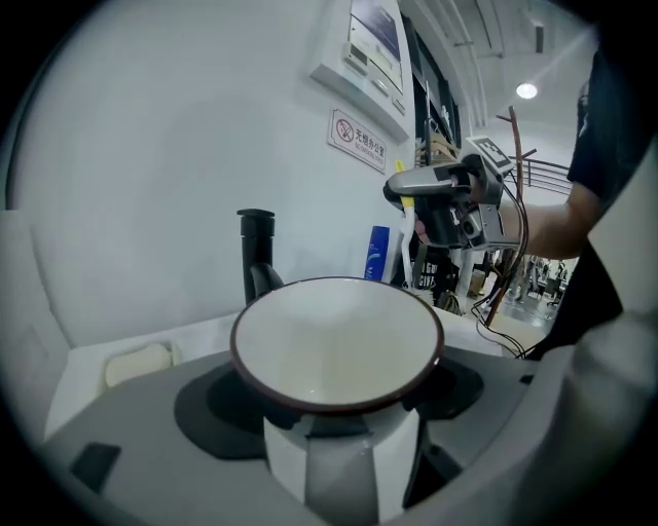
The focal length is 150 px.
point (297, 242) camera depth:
0.335 metres
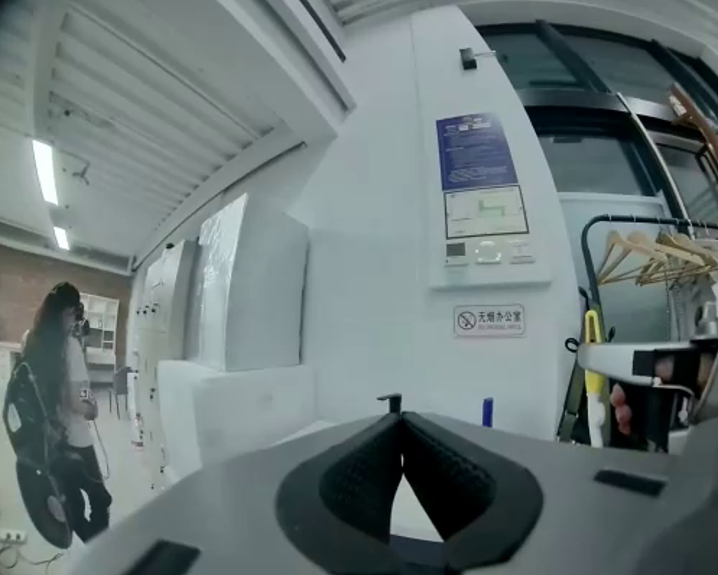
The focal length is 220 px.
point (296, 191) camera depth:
1.321 metres
